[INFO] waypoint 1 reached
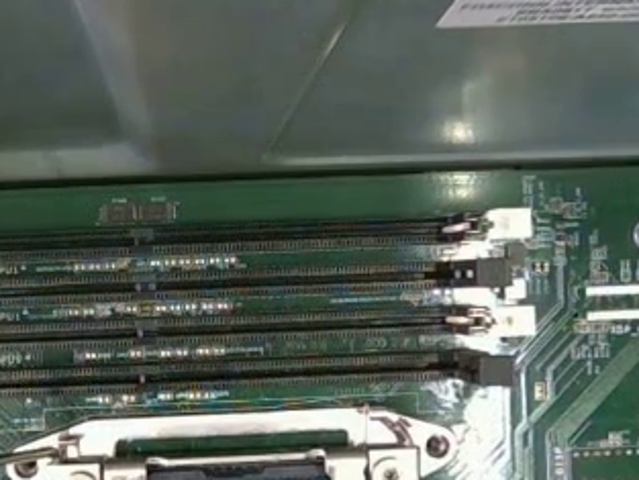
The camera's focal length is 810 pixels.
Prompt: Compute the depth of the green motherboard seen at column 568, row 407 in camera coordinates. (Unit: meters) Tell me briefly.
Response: The green motherboard seen at column 568, row 407 sits about 0.195 metres away.

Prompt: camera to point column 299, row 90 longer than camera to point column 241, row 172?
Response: No

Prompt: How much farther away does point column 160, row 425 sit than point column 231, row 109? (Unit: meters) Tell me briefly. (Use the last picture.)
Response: About 0.050 metres.

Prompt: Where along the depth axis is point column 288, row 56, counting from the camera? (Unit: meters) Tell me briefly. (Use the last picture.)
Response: Roughly 0.103 metres from the viewpoint.

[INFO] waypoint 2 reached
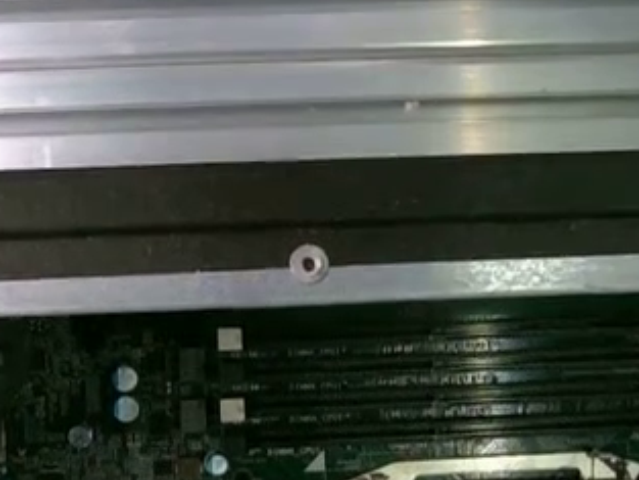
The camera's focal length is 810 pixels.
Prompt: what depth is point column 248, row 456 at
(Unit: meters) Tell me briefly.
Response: It's 0.246 metres away.

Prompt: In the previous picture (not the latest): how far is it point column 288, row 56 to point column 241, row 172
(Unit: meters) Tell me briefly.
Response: ~0.082 metres

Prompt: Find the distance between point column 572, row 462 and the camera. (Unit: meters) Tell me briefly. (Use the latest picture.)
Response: The depth is 0.261 metres.

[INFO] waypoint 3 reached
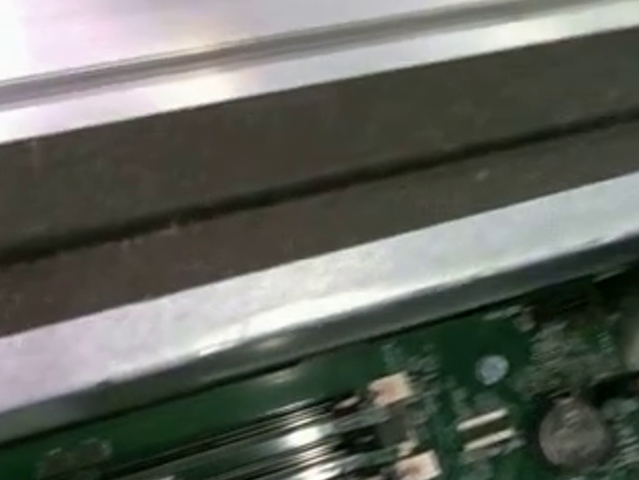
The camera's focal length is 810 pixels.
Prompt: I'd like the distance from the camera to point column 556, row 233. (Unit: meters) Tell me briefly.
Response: I'd say 0.071 metres.

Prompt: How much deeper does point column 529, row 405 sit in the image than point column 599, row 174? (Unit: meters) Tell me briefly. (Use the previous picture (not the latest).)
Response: It's 0.150 metres deeper.

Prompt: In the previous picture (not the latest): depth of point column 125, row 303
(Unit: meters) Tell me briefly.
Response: About 0.101 metres from the camera.

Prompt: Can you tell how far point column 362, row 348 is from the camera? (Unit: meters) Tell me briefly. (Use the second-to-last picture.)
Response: It's roughly 0.254 metres from the lens.

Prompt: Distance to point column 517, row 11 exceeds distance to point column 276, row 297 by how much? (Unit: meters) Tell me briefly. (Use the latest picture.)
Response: Roughly 0.246 metres farther from the camera.

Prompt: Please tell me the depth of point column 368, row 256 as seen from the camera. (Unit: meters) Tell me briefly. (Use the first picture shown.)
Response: It's 0.187 metres away.

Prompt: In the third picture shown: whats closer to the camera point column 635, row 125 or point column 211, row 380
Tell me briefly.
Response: Going with point column 635, row 125.

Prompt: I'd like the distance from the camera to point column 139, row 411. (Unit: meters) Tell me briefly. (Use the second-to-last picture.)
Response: About 0.241 metres.

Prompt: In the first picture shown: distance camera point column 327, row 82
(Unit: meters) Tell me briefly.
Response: The camera is 0.117 metres from point column 327, row 82.

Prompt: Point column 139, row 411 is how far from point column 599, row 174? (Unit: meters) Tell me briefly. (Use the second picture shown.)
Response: It comes to 0.169 metres.

